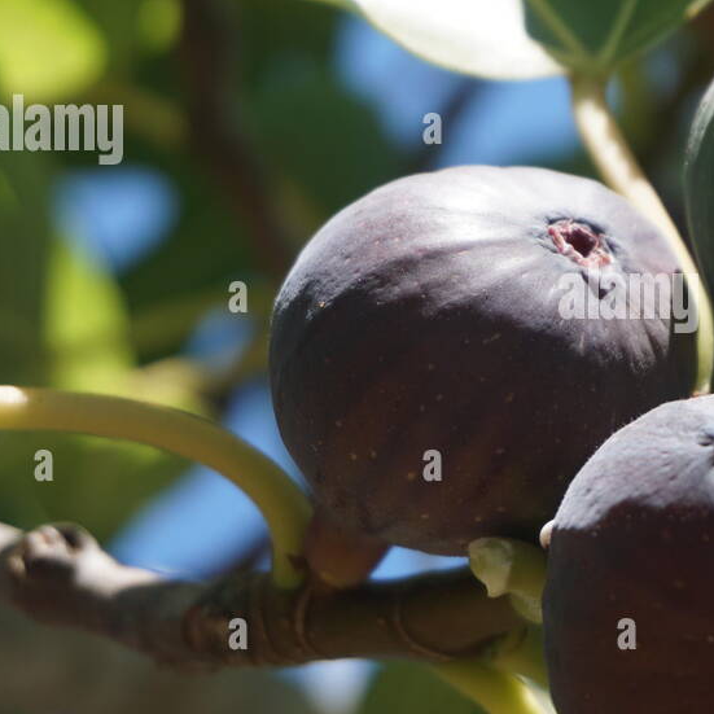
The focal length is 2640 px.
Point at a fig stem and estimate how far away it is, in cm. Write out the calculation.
Position in the image: (647, 204)
Edge pixels: (577, 75), (708, 393)
Size in the image = √((708 - 577)² + (393 - 75)²) = 344 px
Real size ≈ 4.4 cm
Distance = focal length × real size / size in the image = 2640 × 4.4 / 344 = 33.8 cm
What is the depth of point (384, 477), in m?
0.282
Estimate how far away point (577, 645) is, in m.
0.259
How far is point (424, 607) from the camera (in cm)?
29.5
